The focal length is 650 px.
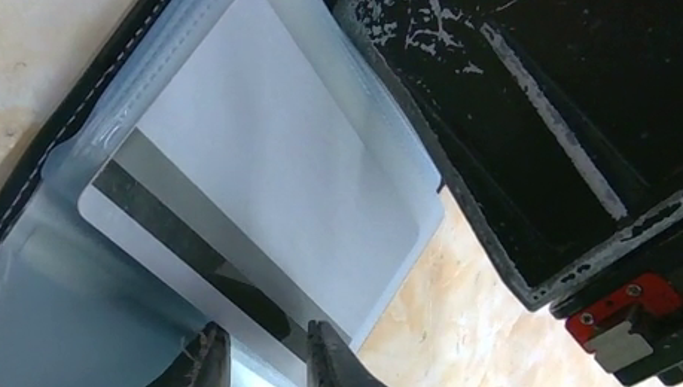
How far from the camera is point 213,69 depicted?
0.132m

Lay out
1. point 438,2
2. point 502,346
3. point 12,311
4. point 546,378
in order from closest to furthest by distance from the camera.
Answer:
1. point 12,311
2. point 438,2
3. point 502,346
4. point 546,378

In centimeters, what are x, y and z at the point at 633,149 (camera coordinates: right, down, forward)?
(5.1, -0.7, 12.1)

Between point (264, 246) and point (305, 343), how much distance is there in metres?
0.029

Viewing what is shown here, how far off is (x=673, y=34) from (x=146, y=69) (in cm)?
9.1

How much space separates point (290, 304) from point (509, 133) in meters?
0.062

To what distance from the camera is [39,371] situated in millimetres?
117

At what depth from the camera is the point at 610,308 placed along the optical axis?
0.120m

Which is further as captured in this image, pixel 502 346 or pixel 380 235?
pixel 502 346

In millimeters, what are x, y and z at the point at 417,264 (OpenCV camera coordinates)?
(23, 23, 206)

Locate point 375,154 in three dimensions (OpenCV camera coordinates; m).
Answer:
(0.008, -0.010, 0.170)

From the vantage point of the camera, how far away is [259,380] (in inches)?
6.07

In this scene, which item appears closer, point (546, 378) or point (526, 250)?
point (526, 250)

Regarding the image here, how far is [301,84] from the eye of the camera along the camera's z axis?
0.489 feet

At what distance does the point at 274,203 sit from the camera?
146 millimetres

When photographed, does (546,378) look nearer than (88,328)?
No

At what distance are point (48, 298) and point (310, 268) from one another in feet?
0.205

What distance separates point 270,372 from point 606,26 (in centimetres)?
10.1

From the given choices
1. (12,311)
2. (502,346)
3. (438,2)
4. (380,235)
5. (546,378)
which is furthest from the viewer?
(546,378)

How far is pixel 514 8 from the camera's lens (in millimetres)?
129

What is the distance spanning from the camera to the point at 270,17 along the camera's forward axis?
0.141 metres

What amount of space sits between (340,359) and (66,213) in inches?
2.26

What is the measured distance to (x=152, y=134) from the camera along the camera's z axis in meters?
0.123
